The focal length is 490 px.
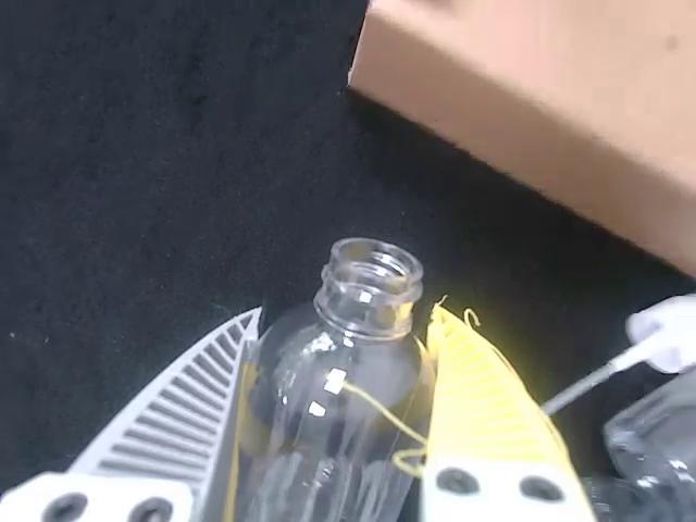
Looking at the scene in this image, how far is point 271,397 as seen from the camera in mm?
109

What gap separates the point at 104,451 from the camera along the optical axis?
8.0 centimetres

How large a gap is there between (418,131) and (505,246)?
5.2 cm

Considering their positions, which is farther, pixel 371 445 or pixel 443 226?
pixel 443 226

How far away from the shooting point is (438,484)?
0.076 m

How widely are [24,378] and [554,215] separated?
0.632 ft

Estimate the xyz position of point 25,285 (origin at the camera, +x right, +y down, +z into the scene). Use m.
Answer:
(-0.104, 0.011, 0.167)

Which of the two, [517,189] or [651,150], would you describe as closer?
[651,150]

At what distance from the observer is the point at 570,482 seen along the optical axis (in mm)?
76

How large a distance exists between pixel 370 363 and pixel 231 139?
10.2 centimetres

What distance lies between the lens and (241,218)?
173mm

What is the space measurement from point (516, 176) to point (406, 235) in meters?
0.045

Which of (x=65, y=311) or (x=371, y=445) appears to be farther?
(x=65, y=311)

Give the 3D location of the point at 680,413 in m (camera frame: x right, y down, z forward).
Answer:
(0.111, 0.051, 0.159)

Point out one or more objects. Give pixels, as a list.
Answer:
- bottle (365,283)

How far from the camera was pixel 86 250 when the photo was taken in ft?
0.555

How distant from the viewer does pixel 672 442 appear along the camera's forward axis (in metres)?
0.158

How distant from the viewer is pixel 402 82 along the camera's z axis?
15.5 cm
